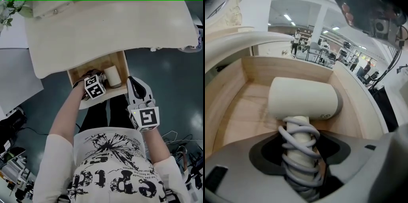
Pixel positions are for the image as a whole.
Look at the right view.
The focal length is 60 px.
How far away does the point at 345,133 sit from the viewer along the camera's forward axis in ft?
0.297

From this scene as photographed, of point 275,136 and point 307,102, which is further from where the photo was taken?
point 307,102

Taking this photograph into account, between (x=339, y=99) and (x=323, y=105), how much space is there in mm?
31

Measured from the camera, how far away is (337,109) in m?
0.094

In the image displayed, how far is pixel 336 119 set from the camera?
107 mm

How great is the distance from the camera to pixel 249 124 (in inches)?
3.63

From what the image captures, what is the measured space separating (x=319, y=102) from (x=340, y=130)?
0.230 feet

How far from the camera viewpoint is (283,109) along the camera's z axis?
8.4 cm

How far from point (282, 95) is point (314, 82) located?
5.6 centimetres

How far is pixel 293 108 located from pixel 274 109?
29 mm

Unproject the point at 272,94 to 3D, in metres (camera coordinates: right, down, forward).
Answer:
(-0.047, -0.010, 0.076)

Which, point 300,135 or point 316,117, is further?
point 316,117

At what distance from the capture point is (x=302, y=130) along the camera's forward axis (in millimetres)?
70

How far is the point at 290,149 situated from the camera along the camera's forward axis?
62 mm

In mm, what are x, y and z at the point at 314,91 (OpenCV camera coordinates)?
(12, -14, 86)

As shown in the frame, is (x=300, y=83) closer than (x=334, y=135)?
No

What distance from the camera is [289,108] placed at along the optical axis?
0.286ft
